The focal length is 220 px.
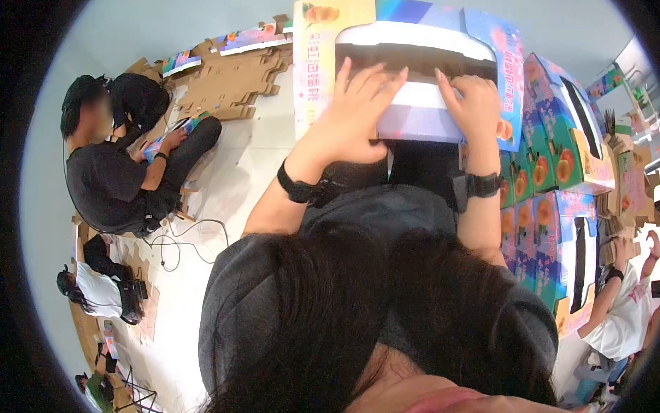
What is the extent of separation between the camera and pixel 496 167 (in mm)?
250

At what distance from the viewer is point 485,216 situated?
0.282 m

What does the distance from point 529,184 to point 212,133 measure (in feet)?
4.247

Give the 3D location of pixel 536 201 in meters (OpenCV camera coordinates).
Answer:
(0.550, -0.013, 0.381)

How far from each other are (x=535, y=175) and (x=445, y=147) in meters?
0.301

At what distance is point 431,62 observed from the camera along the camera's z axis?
0.304 meters

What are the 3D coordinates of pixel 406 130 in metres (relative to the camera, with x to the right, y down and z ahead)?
(0.114, -0.115, 0.300)

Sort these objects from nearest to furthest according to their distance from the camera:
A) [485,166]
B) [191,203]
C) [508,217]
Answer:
[485,166], [508,217], [191,203]

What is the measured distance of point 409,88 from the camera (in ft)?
0.922

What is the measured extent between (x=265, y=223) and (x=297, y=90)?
0.211 m

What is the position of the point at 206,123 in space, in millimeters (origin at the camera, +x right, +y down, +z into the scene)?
(-648, -420, 928)

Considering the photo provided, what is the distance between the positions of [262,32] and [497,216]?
153.4cm

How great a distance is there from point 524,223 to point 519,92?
15.77 inches

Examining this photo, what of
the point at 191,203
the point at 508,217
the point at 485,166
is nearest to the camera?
the point at 485,166

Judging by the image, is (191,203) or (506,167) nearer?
(506,167)

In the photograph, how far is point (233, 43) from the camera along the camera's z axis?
3.527 feet

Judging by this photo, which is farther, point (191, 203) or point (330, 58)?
point (191, 203)

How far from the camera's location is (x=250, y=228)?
0.343 m

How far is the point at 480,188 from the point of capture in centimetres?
27.3

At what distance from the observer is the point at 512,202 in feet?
1.662

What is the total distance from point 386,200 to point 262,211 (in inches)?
8.81

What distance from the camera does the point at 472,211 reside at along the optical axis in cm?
29.4
